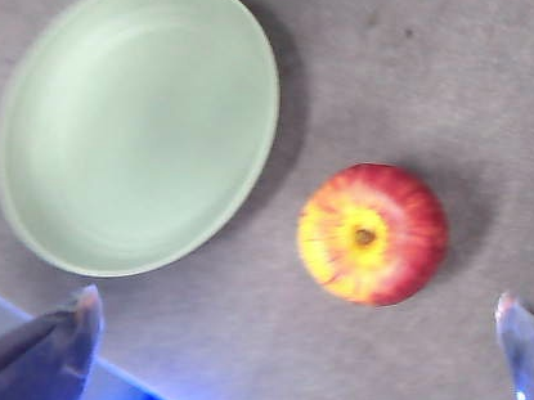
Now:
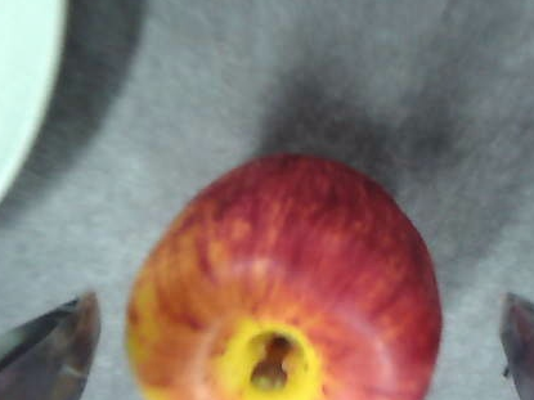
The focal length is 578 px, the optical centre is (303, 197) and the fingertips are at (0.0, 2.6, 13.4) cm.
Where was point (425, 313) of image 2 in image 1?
[430, 201]
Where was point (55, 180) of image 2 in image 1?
[257, 214]
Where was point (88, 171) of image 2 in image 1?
[273, 208]
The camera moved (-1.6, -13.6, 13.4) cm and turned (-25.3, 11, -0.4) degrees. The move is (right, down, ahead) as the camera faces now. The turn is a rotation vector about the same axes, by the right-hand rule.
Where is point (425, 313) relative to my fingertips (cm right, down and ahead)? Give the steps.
Match in image 1: (430, 201)
Lens distortion: small
With the camera's turn undone = (430, 201) rotated by (25.3, -11, 0.4) degrees = (323, -68)
Parallax in y = -68 − 313 = -381 px
Pixels from centre = -68 − 197 = -265 px
Depth = (focal length × move down − pixels from centre × move ahead) / parallax = (578 × (-13.6) − (-265) × 13.4) / (-381) = (-7860.8 − (-3551)) / (-381) = -4309.8 / (-381) = 11.3 cm
Right of the camera = (x − centre x) × depth / focal length = (425 − 303) × 11.3 / 578 = 2.4 cm
Down from the camera = (y − centre y) × depth / focal length = (313 − 197) × 11.3 / 578 = 2.3 cm
Offset = (right, down, depth) − fingertips = (2.4, 2.3, 11.3) − (0.0, 2.6, 13.4) = (2.4, -0.3, -2.1) cm
Would closing now pinch that exact spot? maybe
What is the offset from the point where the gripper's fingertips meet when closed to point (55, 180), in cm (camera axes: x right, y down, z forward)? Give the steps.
Match in image 1: (257, 214)
Lens distortion: small
With the camera's turn undone = (257, 214) rotated by (25.3, -11, 0.4) degrees = (131, -62)
Parallax in y = -62 − 180 = -242 px
Pixels from centre = -62 − 197 = -259 px
Depth = (focal length × move down − pixels from centre × move ahead) / parallax = (578 × (-13.6) − (-259) × 13.4) / (-242) = (-7860.8 − (-3470.6)) / (-242) = -4390.2 / (-242) = 18.1 cm
Right of the camera = (x − centre x) × depth / focal length = (55 − 303) × 18.1 / 578 = -7.8 cm
Down from the camera = (y − centre y) × depth / focal length = (180 − 197) × 18.1 / 578 = -0.5 cm
Offset = (right, down, depth) − fingertips = (-7.8, -0.5, 18.1) − (0.0, 2.6, 13.4) = (-7.8, -3.1, 4.7) cm
Would closing now pinch that exact spot? no
